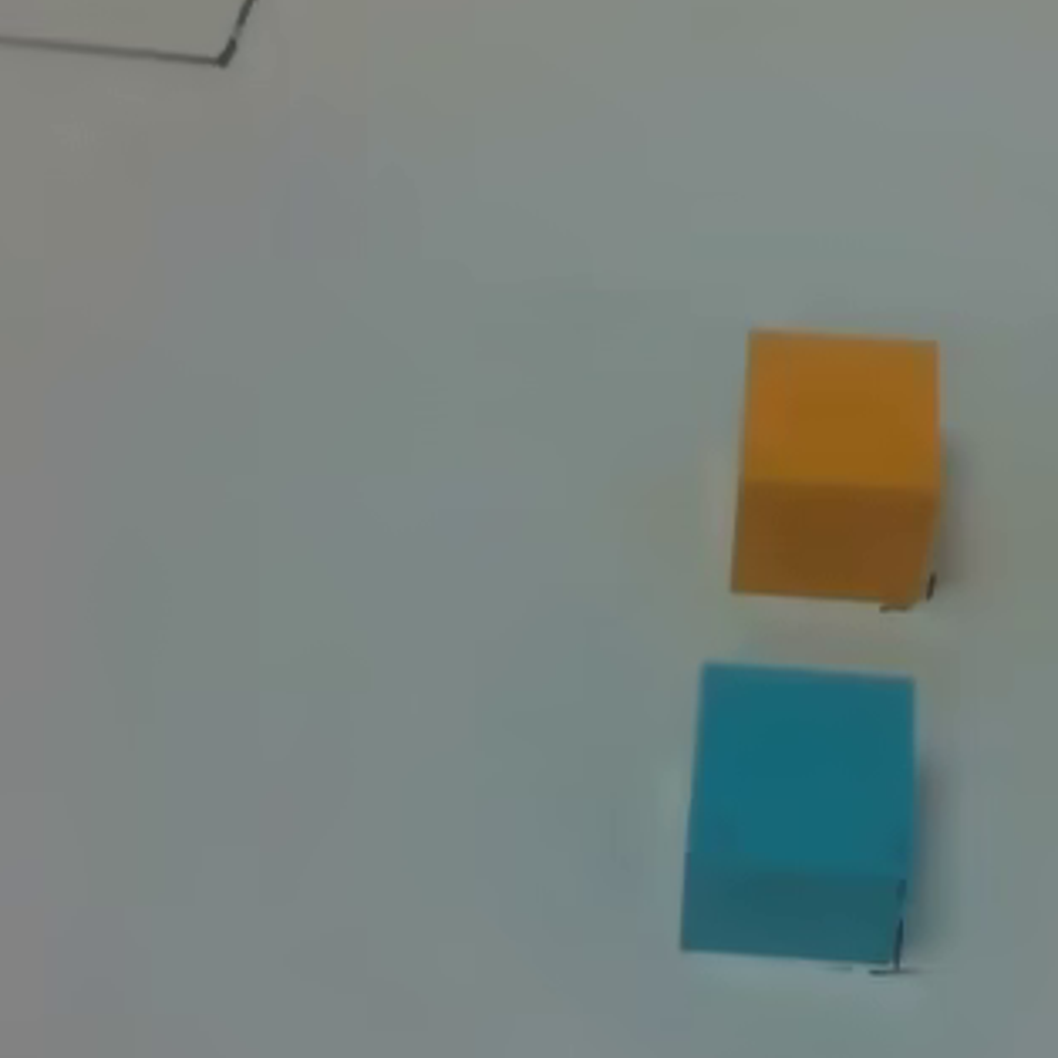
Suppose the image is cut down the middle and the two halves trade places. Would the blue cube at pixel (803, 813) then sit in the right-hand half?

no

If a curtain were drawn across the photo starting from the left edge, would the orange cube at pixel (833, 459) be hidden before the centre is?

no

